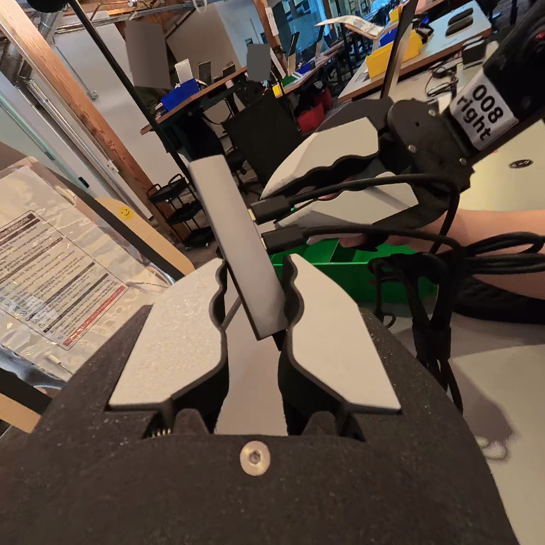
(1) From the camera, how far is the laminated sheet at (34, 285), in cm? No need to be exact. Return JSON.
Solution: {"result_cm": 35}
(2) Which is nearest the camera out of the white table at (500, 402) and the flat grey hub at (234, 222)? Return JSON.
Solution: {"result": "flat grey hub"}
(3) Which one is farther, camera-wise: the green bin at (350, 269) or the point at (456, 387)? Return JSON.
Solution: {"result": "green bin at (350, 269)"}
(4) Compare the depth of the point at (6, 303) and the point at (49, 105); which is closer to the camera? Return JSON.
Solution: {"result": "point at (6, 303)"}
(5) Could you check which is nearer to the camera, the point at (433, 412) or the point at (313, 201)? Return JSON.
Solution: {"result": "point at (433, 412)"}
